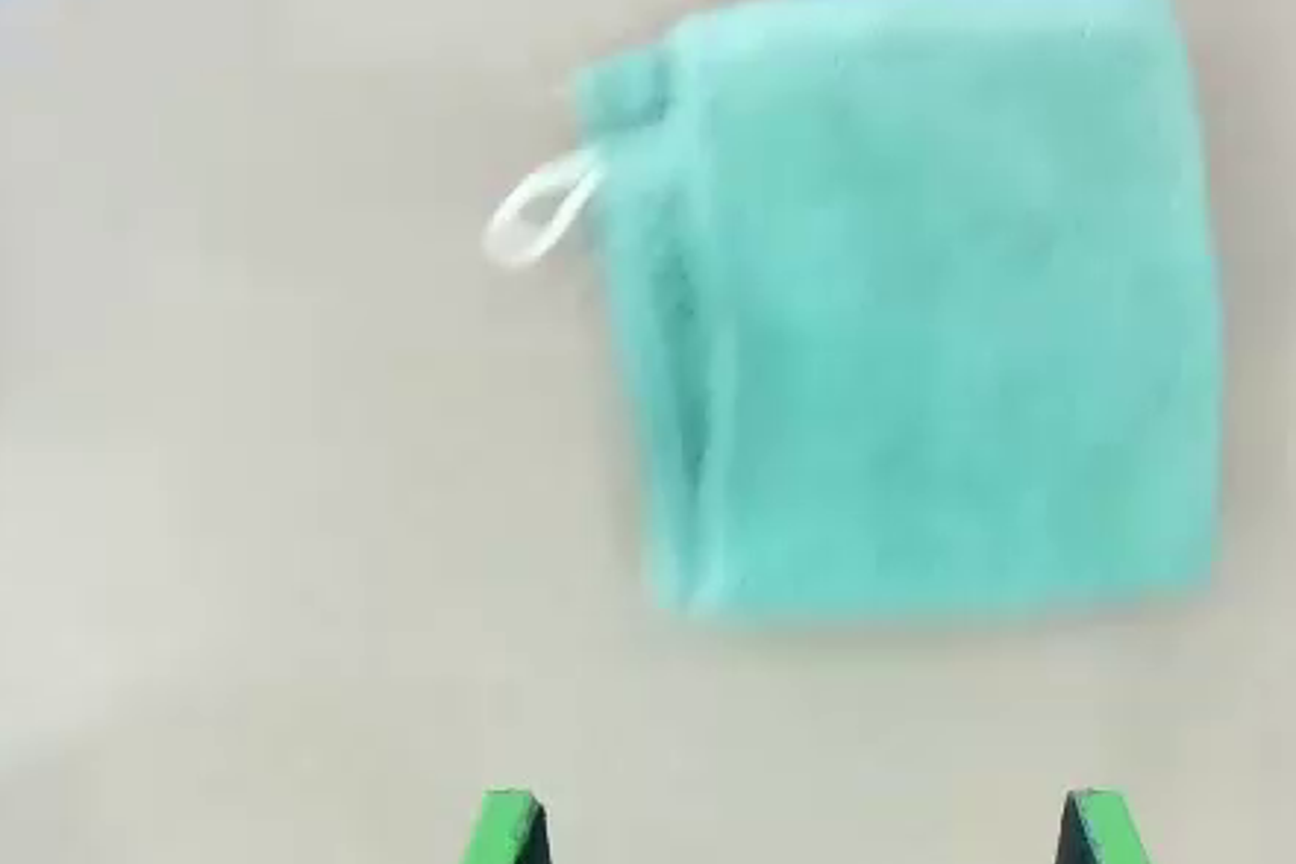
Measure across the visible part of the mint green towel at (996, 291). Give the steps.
Real span ≈ 17.5 cm
Edge pixels: (614, 334), (1213, 267)
Span in the image = sqrt((1213 - 614)^2 + (334 - 267)^2) = 603 px
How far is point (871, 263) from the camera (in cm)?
28.4
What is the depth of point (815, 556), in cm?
29.3
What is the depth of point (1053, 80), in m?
0.26
